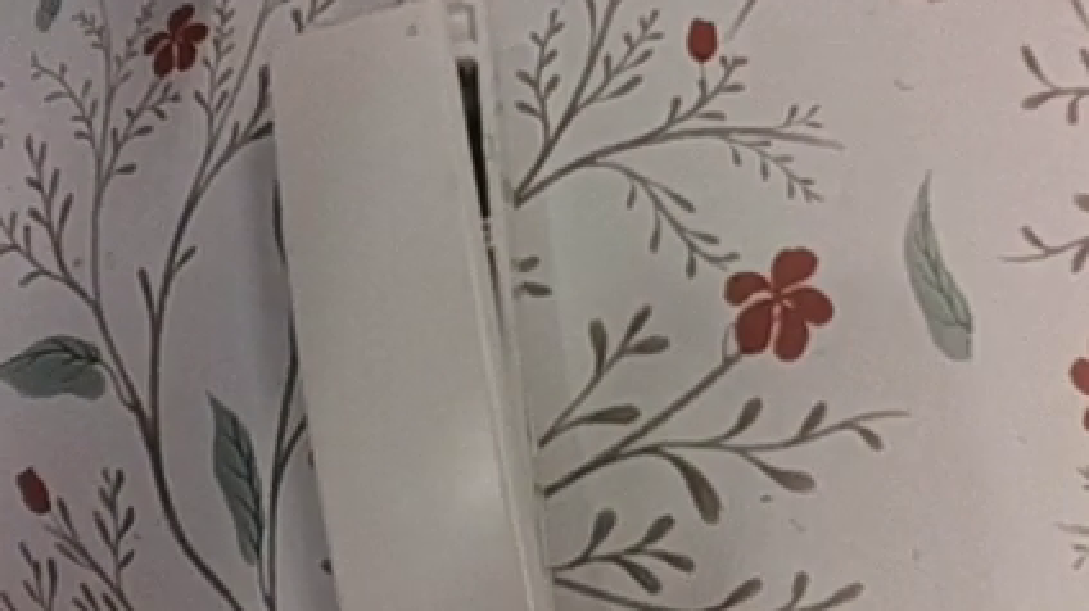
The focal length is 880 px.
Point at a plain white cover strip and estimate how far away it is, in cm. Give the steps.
Pixel: (422, 463)
Endpoints: (327, 520), (532, 483)
Span in the image = sqrt((532 - 327)^2 + (520 - 483)^2) = 208 px
Actual span ≈ 2.8 cm
Distance = focal length * actual span / span in the image = 880 * 2.8 / 208 = 11.8 cm
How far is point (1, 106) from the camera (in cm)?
15.2
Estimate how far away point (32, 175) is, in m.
0.150
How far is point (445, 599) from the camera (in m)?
0.110
